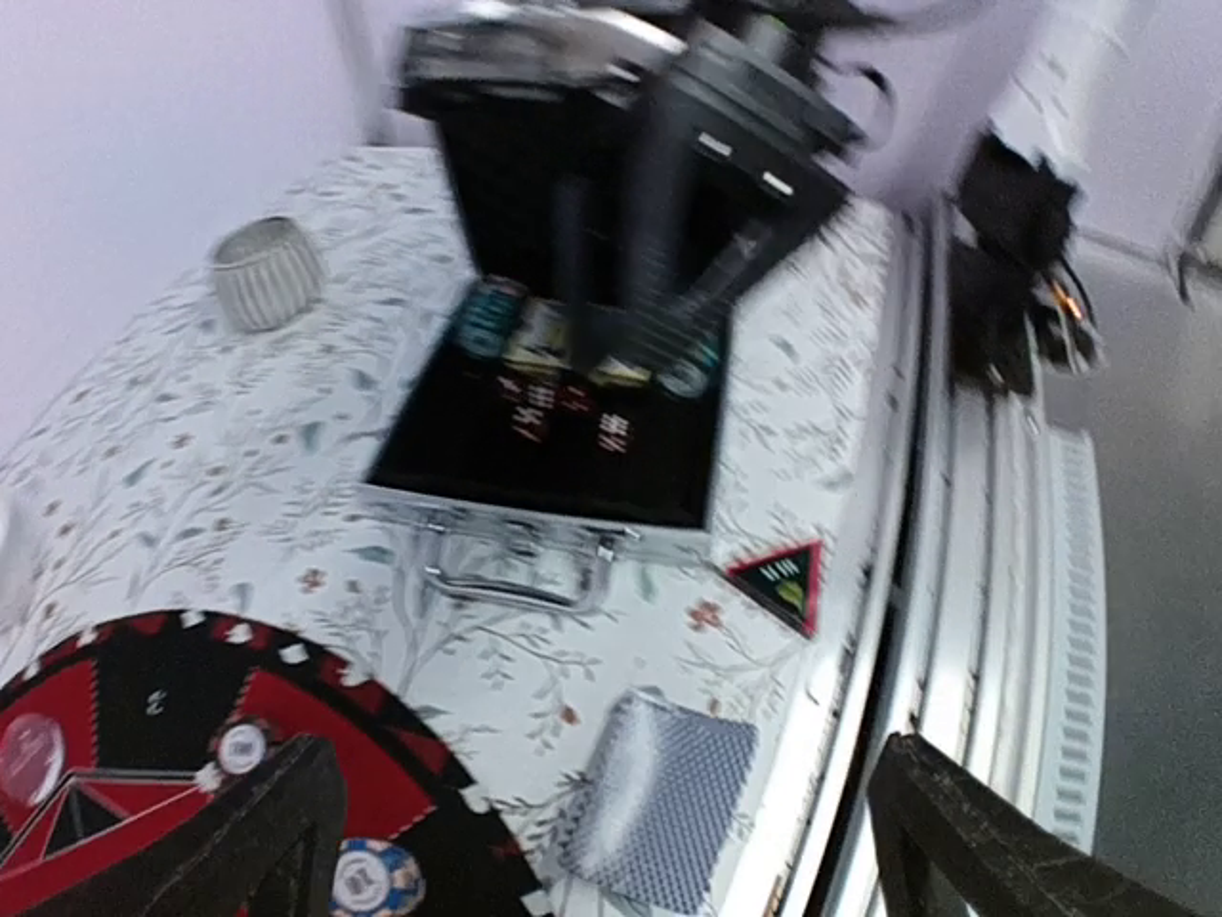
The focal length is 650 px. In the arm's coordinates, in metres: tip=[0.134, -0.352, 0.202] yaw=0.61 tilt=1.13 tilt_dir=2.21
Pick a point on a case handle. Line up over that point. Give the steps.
Case handle: at (596, 574)
Where the gripper would land: (637, 855)
Offset right in the picture ≈ -0.019 m
Offset up in the picture ≈ 0.149 m
Picture right, in the arm's axes = (cos(yaw), sin(yaw)) = (cos(0.61), sin(0.61)) = (0.820, 0.573)
Picture up, in the arm's axes = (-sin(yaw), cos(yaw)) = (-0.573, 0.820)
Move = offset right × picture right + offset up × picture up = -0.019 × (0.820, 0.573) + 0.149 × (-0.573, 0.820) = (-0.101, 0.111) m
Goal = tip + move = (0.134, -0.352) + (-0.101, 0.111) = (0.033, -0.241) m
Length of the move = √((-0.101)² + 0.111²) = 0.150 m
Lined up to begin with (within 0.02 m)? 0.150 ≥ 0.02, so no
